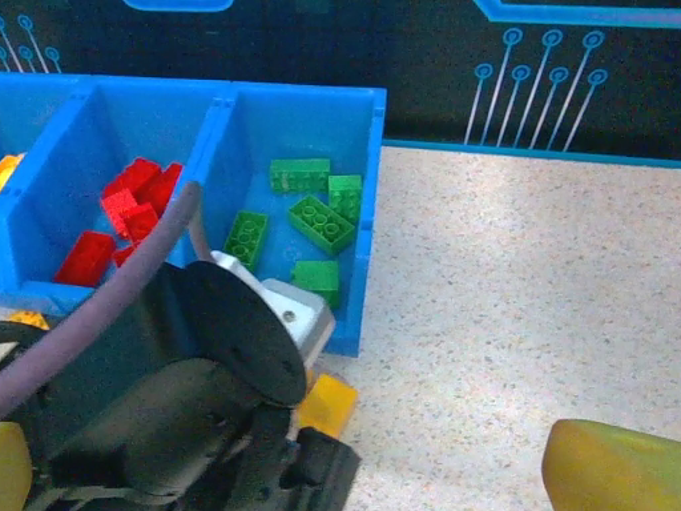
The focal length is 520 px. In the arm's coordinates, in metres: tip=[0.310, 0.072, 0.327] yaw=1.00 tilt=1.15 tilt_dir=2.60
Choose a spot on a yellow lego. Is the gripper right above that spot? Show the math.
Yellow lego: at (326, 409)
Spot straight below the gripper: below the image
Error right in the image ≈ 0.014 m
Error up in the image ≈ 0.128 m
Image right, in the arm's axes = (cos(yaw), sin(yaw)) = (cos(1.00), sin(1.00)) = (0.540, 0.841)
Image up, in the arm's axes = (-sin(yaw), cos(yaw)) = (-0.841, 0.540)
Move = error right × image right + error up × image up = 0.014 × (0.540, 0.841) + 0.128 × (-0.841, 0.540) = (-0.100, 0.081) m
New position = tip + move = (0.310, 0.072) + (-0.100, 0.081) = (0.210, 0.153) m
Length of the move = √((-0.100)² + 0.081²) = 0.129 m
Lined up (within 0.02 m)? 0.129 ≥ 0.02, so no
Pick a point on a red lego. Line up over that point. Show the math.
Red lego: at (84, 266)
Spot straight below the gripper: below the image
Error right in the image ≈ -0.207 m
Error up in the image ≈ 0.278 m
Image right, in the arm's axes = (cos(yaw), sin(yaw)) = (cos(1.00), sin(1.00)) = (0.540, 0.841)
Image up, in the arm's axes = (-sin(yaw), cos(yaw)) = (-0.841, 0.540)
Move = error right × image right + error up × image up = -0.207 × (0.540, 0.841) + 0.278 × (-0.841, 0.540) = (-0.346, -0.024) m
New position = tip + move = (0.310, 0.072) + (-0.346, -0.024) = (-0.036, 0.048) m
Length of the move = √((-0.346)² + (-0.024)²) = 0.347 m
Lined up already (within 0.02 m)? 0.347 ≥ 0.02, so no
